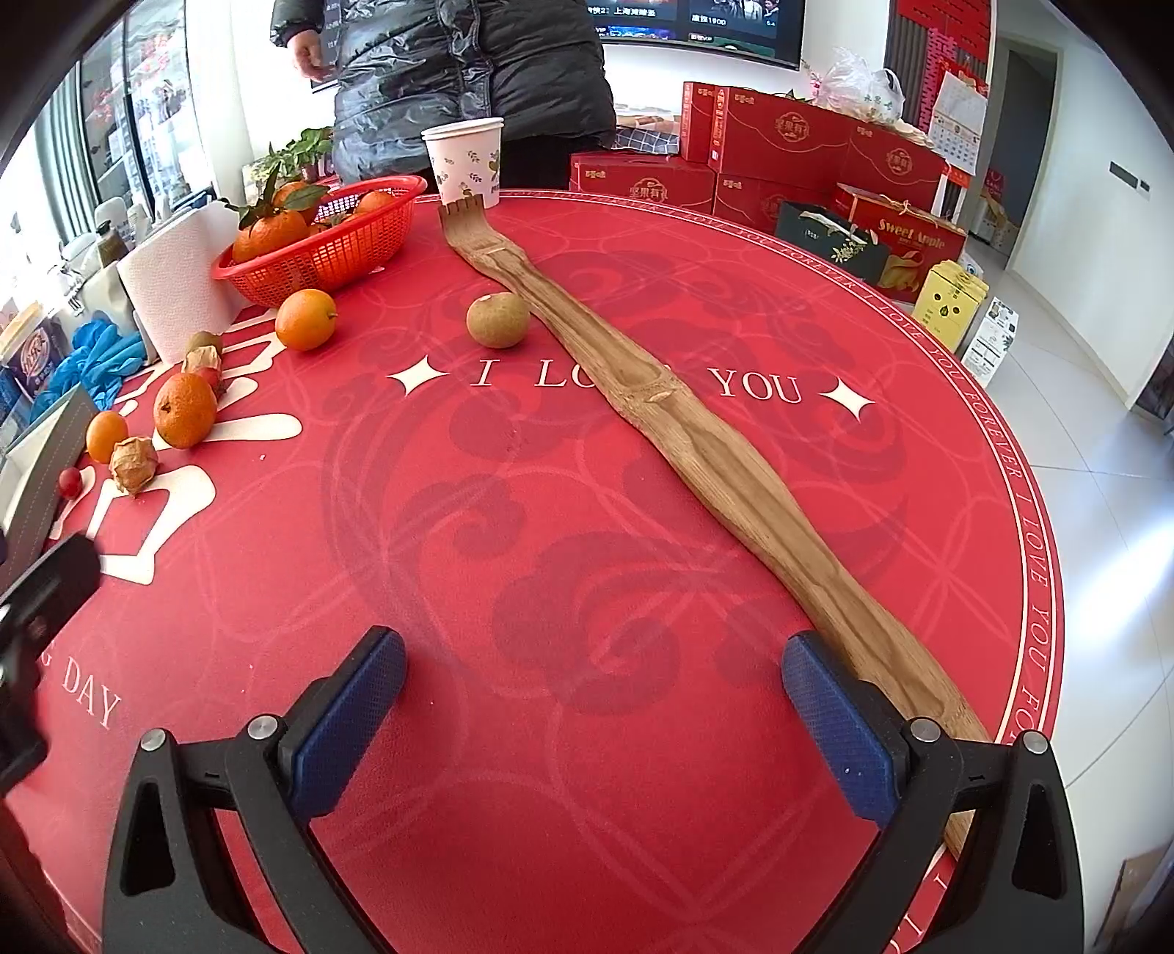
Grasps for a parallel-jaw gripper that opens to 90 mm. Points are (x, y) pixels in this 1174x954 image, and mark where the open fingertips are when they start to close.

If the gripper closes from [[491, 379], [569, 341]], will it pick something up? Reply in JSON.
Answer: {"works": false, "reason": "misses"}

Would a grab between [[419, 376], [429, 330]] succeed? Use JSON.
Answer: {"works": false, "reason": "misses"}

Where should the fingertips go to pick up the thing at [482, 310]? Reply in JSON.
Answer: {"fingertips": [[451, 341], [550, 333]]}

